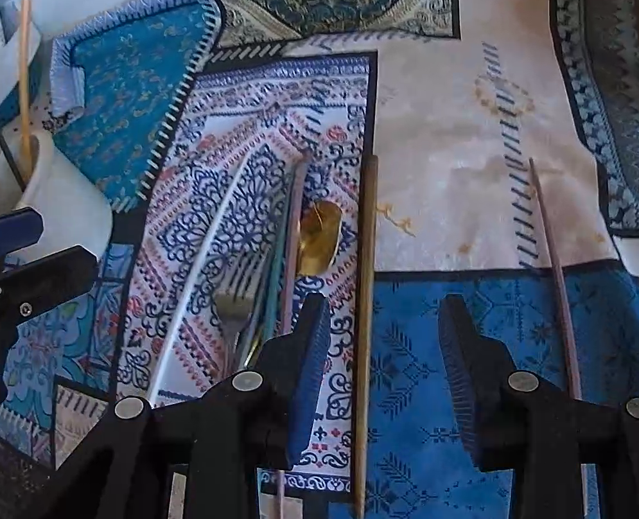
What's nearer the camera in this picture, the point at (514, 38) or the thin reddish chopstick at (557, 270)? Should be the thin reddish chopstick at (557, 270).
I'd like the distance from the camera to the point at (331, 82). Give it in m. Around 0.297 meters.
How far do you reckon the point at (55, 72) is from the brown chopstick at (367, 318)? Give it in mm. It's about 439 millimeters.
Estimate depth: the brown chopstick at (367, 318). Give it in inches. It's roughly 8.8 inches from the lens.
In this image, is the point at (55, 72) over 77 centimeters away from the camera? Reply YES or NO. NO.
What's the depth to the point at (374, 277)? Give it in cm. 23.7 centimeters or so.
